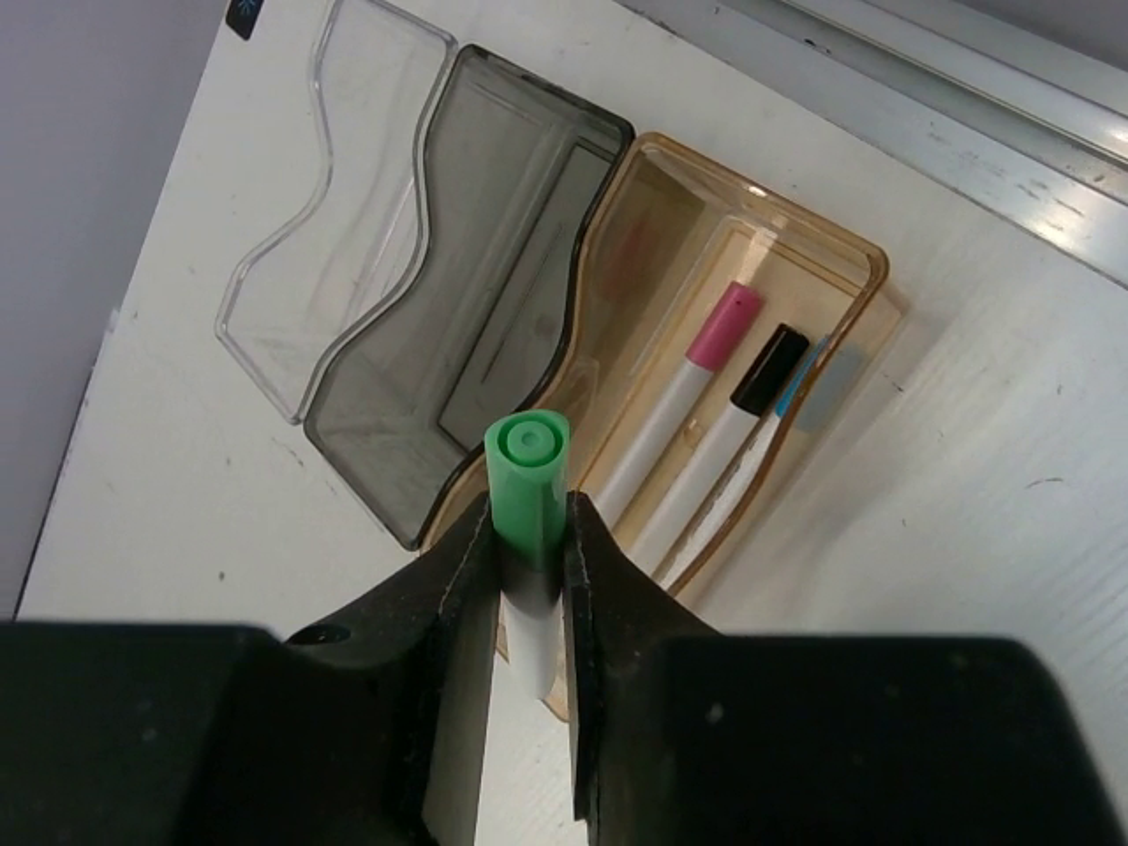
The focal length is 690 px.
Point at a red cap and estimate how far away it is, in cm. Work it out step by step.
Location: (734, 312)
Edge pixels: (700, 365), (749, 290)
Span in the image = sqrt((749 - 700)^2 + (365 - 290)^2) = 90 px
Physical span ≈ 3.0 cm
Distance from the camera = focal length * physical span / span in the image = 690 * 3.0 / 90 = 23.0 cm
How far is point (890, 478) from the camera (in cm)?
21.7
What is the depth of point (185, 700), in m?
0.032
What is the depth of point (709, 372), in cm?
24.1
